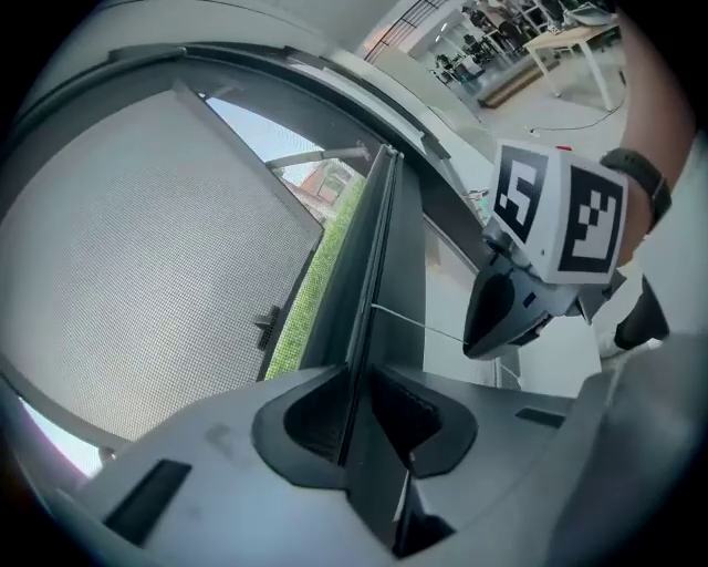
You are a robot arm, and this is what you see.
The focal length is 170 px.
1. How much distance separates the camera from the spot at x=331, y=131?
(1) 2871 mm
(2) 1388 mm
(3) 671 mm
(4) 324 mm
(4) 324 mm
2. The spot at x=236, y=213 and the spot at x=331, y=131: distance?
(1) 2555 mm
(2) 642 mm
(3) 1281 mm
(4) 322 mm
(4) 322 mm
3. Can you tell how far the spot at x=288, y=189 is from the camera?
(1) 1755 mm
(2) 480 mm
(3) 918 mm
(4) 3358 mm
(2) 480 mm
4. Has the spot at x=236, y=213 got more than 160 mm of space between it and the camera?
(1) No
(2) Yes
(2) Yes
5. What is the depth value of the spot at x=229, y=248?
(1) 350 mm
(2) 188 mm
(1) 350 mm
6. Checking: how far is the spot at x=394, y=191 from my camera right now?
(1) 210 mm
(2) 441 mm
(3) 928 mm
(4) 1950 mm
(1) 210 mm
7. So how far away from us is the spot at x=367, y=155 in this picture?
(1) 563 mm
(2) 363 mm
(2) 363 mm
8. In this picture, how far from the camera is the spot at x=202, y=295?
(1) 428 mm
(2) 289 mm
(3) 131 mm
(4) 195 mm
(2) 289 mm
